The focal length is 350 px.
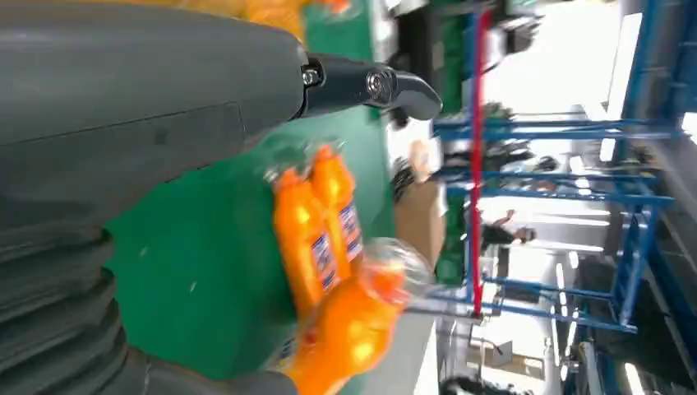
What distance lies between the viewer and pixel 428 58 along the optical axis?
869 millimetres

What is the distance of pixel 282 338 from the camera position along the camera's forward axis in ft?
1.736

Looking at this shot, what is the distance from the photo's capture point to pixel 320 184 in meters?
0.530

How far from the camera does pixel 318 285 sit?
49.2 cm
